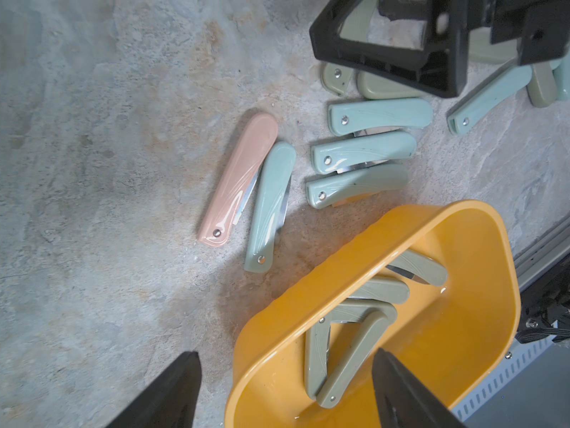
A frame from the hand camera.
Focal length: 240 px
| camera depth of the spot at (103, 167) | 15.5 cm. |
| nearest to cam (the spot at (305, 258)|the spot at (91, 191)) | The spot at (91, 191). |
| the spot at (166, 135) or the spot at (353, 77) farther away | The spot at (353, 77). |
